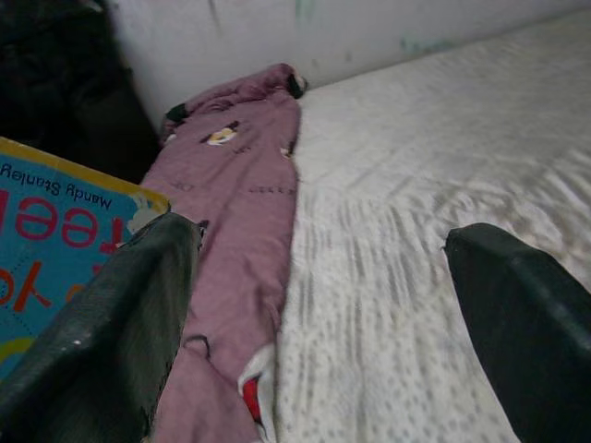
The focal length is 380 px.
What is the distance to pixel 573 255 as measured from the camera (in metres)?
0.464

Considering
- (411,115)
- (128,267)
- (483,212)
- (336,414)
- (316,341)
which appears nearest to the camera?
(128,267)

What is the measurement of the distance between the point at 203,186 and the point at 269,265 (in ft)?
1.272

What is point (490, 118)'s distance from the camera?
31.12 inches

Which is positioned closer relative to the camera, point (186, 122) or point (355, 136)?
point (355, 136)

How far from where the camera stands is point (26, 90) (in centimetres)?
95.2

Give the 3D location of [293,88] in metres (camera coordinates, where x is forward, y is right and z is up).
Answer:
(1.244, -0.011, 0.430)

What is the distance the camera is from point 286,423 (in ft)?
1.344

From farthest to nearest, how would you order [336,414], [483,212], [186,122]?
[186,122], [483,212], [336,414]

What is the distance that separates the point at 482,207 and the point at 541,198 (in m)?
0.081

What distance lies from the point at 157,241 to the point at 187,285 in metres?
0.019

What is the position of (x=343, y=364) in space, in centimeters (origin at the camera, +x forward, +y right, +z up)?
(44.5, 5.5, -17.4)

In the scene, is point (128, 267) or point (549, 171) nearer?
point (128, 267)

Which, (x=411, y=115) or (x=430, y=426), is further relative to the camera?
(x=411, y=115)

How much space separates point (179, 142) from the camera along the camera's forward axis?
117.8cm

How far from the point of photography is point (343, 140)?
918 millimetres

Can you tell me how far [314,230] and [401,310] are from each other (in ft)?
0.779

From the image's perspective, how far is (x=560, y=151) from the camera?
635 mm

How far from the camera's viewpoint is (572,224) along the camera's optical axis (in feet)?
1.649

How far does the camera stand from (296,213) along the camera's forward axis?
727 mm

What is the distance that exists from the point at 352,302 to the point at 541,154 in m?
0.431

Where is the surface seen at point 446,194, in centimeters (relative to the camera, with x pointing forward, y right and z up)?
(63.5, 25.4, 4.0)

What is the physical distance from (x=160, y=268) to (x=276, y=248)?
0.552 meters
